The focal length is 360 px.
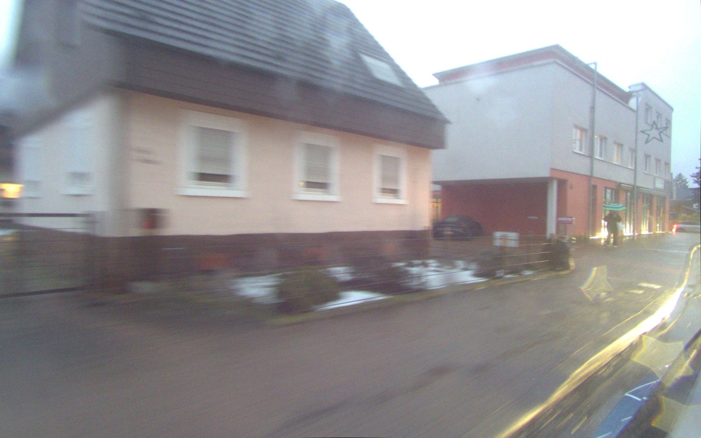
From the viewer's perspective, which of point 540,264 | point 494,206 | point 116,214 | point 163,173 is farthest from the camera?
point 494,206

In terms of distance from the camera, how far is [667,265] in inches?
434

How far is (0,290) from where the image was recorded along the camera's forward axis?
6268 mm

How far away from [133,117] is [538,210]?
19.7 metres

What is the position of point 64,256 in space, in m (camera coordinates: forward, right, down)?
(8.11, -6.30, 0.89)

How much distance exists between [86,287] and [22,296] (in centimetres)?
87

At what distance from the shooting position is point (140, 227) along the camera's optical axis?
6.67 metres

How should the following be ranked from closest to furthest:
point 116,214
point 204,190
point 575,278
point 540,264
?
point 116,214 → point 204,190 → point 575,278 → point 540,264

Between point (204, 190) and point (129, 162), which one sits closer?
point (129, 162)

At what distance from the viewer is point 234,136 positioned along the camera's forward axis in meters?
7.73

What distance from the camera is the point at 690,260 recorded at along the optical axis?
476 inches

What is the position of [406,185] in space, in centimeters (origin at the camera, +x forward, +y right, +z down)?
(1099, 183, -86)

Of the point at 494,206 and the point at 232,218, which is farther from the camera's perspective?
the point at 494,206

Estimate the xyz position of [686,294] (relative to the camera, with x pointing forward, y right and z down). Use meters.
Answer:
(7.17, 6.75, 1.51)

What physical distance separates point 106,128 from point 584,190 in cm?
2090

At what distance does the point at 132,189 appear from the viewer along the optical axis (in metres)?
6.56

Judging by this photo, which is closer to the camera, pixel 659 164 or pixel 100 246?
pixel 100 246

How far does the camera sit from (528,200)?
66.5ft

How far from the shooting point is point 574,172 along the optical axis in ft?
59.6

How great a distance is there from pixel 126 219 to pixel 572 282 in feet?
28.6

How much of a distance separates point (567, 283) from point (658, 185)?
2801 centimetres

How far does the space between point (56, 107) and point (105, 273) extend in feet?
14.8

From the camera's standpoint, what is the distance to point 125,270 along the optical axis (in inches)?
255
